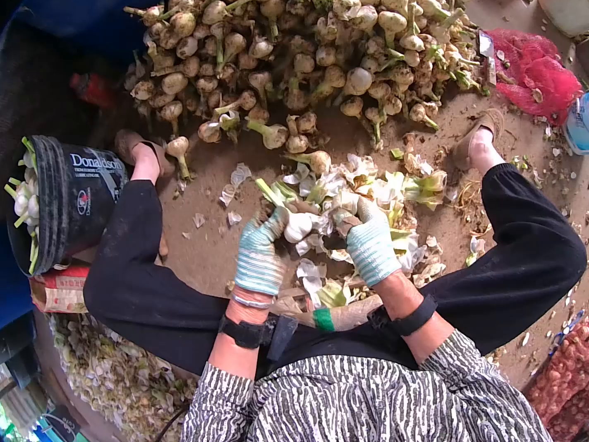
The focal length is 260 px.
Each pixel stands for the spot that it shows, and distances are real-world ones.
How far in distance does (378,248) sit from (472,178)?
476 millimetres

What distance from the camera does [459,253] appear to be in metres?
0.578

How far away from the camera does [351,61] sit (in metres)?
0.475

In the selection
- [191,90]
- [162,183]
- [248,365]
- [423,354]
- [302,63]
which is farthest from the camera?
[162,183]

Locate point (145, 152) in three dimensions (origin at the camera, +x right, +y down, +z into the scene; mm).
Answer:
(-372, -169, 535)

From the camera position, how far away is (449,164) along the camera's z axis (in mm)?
553

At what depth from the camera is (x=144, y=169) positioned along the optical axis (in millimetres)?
511

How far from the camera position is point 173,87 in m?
0.490

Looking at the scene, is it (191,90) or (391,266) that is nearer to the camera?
(391,266)

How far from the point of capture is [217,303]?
0.380 metres

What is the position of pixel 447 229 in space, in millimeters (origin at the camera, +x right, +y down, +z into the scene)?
(392, 17, 571)

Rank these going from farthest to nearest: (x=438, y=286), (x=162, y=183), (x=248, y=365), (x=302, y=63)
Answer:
1. (x=162, y=183)
2. (x=302, y=63)
3. (x=438, y=286)
4. (x=248, y=365)

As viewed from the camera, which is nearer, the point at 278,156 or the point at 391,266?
the point at 391,266

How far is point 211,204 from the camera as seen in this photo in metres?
0.625

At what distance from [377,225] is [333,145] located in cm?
33.8

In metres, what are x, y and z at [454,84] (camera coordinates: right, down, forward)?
(0.411, -0.381, 0.514)

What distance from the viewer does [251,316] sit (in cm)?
30.8

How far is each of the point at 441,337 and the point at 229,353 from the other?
0.271m

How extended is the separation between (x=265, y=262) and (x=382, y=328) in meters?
0.181

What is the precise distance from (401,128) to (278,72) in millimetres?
325

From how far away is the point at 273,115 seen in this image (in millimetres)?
560

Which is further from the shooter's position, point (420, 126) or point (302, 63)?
point (420, 126)

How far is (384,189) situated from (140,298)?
525mm
